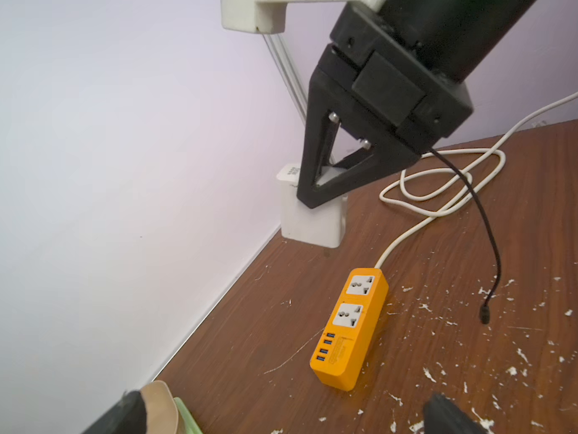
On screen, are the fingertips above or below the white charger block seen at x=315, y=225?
below
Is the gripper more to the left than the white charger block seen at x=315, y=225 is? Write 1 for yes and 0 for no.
1
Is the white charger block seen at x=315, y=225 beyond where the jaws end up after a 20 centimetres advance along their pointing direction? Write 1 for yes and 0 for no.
0
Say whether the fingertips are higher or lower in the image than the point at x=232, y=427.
higher
